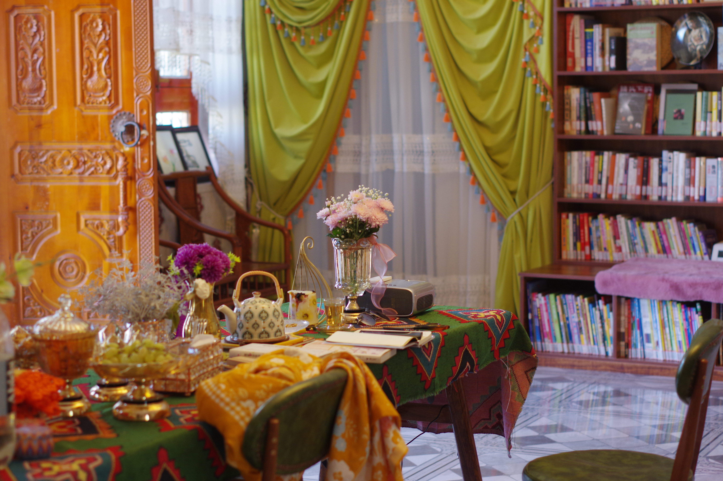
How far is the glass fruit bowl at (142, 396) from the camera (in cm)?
298.5
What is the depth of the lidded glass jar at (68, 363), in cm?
302.0
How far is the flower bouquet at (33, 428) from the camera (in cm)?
267.0
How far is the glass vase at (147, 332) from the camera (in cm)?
339.0
